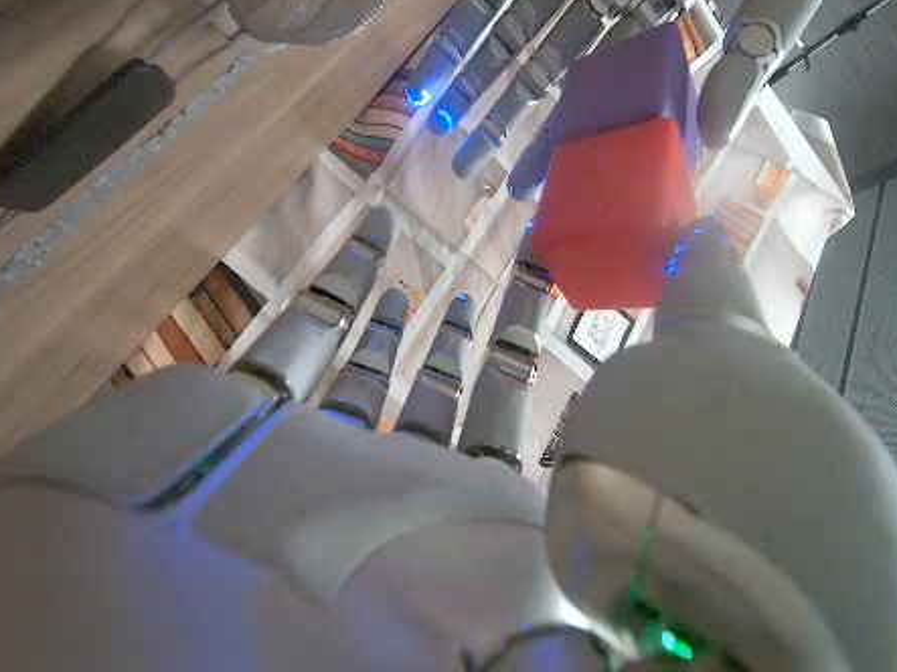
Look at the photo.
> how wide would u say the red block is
About 4.5 centimetres.
